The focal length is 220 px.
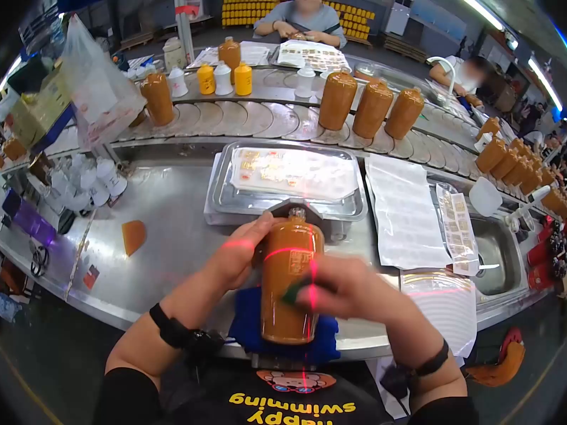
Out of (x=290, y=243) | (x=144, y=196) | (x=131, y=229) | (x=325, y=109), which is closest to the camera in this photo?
(x=290, y=243)

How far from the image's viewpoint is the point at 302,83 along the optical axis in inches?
24.26

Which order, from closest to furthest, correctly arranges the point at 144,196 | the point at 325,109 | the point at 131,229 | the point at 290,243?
the point at 290,243 < the point at 131,229 < the point at 144,196 < the point at 325,109

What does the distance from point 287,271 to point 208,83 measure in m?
0.64

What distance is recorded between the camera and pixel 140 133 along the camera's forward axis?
52.4 cm

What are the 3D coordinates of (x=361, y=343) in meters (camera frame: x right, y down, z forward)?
(0.139, 0.230, 0.318)

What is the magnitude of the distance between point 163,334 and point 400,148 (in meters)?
0.73

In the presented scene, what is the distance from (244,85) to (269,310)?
2.074 ft

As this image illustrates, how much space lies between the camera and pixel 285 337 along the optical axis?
25.4 cm

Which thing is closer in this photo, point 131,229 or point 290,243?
point 290,243

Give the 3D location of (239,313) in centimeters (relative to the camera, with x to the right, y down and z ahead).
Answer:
(-7.4, 17.0, 33.5)

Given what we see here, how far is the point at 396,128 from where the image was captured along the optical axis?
0.58m

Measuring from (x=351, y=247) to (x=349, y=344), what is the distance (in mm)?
195

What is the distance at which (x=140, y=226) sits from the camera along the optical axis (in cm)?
39.7

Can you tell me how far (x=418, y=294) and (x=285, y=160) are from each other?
0.41 m

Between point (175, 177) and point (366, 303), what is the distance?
0.51m

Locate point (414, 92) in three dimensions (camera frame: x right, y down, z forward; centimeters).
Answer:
(37.7, -35.6, 47.9)

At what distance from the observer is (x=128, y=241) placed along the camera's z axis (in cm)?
37.8

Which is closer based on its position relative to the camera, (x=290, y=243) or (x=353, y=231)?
(x=290, y=243)

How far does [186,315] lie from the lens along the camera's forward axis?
0.24 m

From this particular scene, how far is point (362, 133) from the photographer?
581 mm

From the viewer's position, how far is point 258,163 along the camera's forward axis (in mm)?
457
